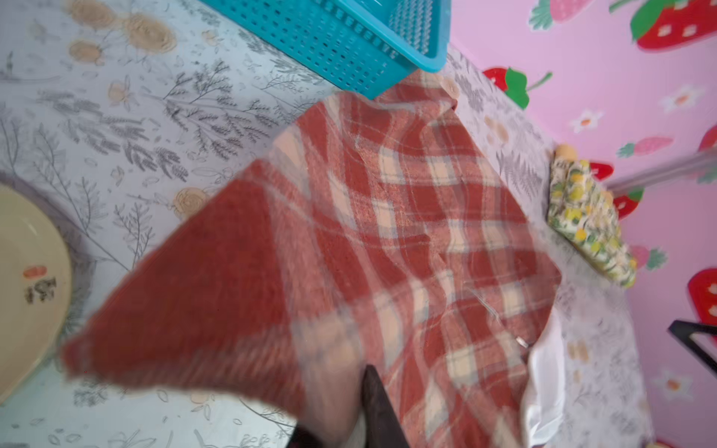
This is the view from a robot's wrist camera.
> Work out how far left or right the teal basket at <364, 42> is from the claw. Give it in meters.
0.020 right
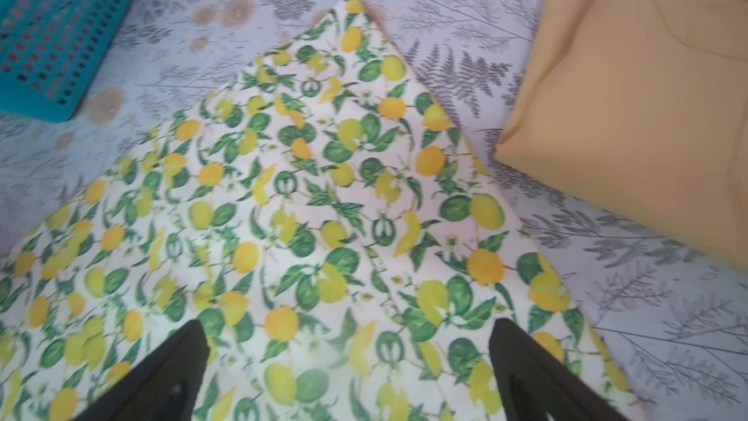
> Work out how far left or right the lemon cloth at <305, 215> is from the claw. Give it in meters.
0.032 left
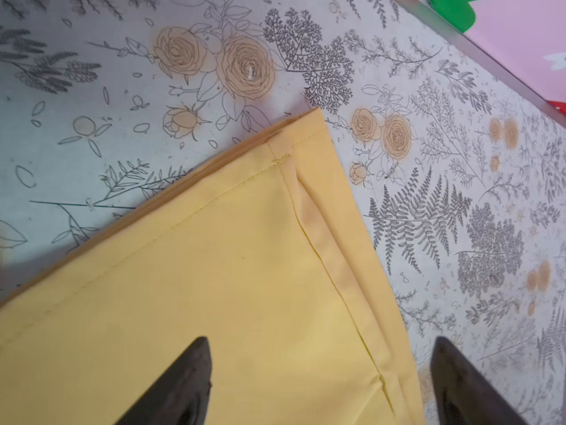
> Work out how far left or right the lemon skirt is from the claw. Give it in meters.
0.052 left
